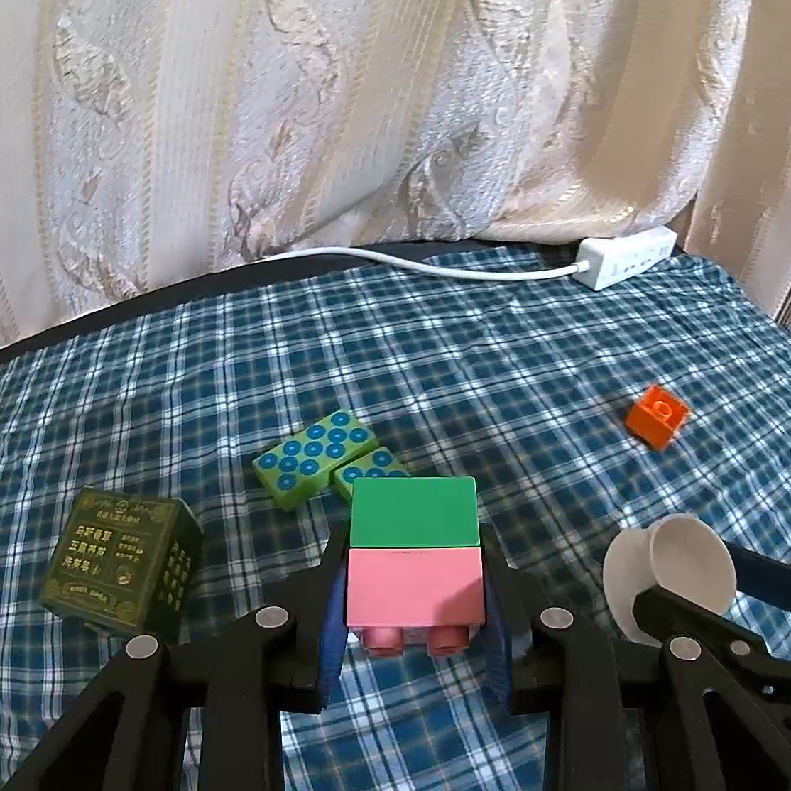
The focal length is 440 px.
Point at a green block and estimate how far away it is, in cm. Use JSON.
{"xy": [392, 510], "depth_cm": 10.6}
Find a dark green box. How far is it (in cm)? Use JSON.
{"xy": [123, 562], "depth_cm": 14.9}
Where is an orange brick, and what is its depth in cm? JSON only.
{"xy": [656, 417], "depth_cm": 23.4}
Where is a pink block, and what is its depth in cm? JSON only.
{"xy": [395, 588], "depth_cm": 9.5}
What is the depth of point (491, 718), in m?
0.143
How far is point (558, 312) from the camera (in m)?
0.348
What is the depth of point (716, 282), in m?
0.435
